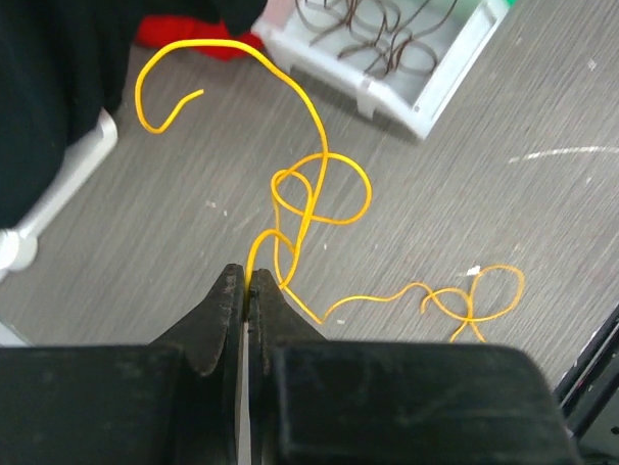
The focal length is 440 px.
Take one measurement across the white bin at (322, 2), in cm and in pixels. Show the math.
Real span ≈ 16.4 cm
Opposite edges: (272, 56), (476, 56)
Apparent span = 476 - 272 = 204 px
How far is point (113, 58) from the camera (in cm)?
33.0
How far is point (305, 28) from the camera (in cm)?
41.4
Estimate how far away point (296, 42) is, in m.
0.34
